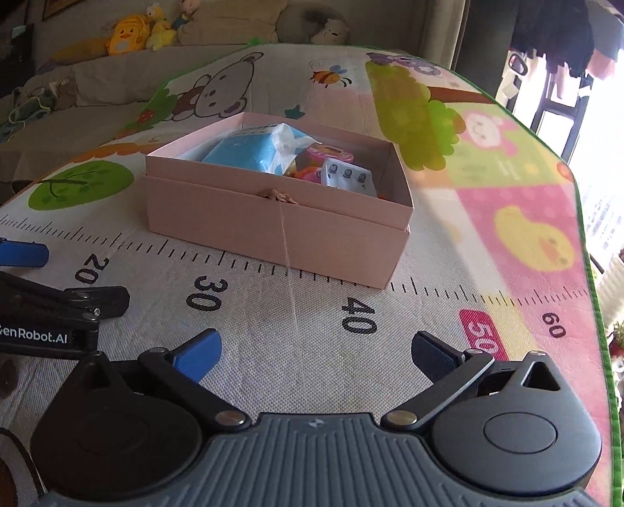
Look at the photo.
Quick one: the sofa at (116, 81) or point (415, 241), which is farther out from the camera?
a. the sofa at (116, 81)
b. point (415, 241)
a
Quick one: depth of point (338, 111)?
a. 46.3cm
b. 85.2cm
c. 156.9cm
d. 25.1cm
a
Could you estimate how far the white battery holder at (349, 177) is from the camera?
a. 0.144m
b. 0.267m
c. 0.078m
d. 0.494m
b
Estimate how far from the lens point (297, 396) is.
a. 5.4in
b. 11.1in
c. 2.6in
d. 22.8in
a
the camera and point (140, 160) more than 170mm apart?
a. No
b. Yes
b
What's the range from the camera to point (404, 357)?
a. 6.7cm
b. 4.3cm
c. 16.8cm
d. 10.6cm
c
